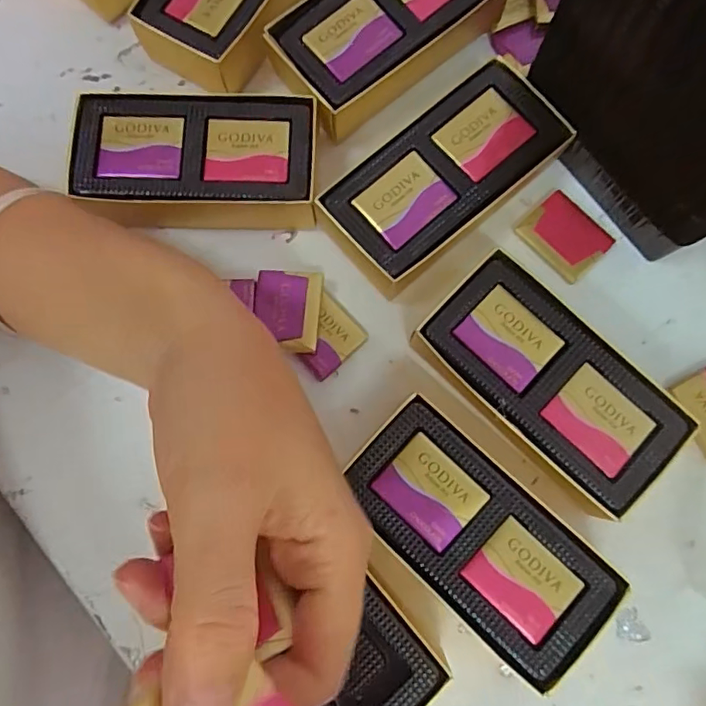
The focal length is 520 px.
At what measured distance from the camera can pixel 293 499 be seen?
136 mm

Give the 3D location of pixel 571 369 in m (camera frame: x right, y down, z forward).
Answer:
(0.094, 0.007, 0.225)

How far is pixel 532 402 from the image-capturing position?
0.222m

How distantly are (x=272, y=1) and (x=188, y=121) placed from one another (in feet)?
0.246

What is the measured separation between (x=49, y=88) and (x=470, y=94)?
0.751 ft

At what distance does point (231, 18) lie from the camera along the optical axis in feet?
0.858

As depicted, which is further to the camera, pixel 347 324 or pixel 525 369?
pixel 347 324

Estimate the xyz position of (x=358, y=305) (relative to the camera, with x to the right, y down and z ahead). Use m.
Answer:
(0.003, -0.024, 0.262)

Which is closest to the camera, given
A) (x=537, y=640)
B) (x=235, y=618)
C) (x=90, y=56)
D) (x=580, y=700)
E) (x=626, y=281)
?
(x=235, y=618)

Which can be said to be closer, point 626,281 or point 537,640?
point 537,640

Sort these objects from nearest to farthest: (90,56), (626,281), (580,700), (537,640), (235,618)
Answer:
(235,618), (537,640), (580,700), (626,281), (90,56)

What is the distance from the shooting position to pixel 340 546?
5.44 inches

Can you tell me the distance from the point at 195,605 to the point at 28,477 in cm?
18.6

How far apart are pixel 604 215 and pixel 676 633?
0.199m

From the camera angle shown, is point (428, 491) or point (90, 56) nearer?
point (428, 491)

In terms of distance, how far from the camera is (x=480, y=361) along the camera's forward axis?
8.93 inches

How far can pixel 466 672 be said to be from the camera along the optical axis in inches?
9.03

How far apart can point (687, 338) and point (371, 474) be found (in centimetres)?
17.1

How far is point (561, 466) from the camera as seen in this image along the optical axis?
0.714 ft

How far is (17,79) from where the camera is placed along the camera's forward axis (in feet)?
0.952

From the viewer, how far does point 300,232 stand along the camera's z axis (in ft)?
0.889

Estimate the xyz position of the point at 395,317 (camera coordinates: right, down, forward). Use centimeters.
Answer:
(2.1, -1.8, 26.2)

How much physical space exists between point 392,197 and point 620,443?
0.146 metres
